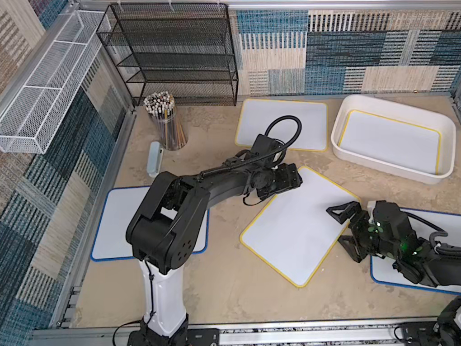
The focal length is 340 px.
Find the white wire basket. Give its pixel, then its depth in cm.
(28, 125), 71.5 cm
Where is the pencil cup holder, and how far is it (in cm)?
(160, 106), 95.9 cm
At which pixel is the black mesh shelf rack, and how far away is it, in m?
(184, 50), 1.115 m
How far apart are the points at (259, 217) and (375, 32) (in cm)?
67.0
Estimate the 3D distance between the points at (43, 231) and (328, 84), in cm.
94.0
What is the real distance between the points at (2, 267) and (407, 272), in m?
0.82
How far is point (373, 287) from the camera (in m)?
0.83
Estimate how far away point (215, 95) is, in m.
1.26
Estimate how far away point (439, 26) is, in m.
1.06
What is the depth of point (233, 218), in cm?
94.2
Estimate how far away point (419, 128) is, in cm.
112.4
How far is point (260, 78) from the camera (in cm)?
120.9
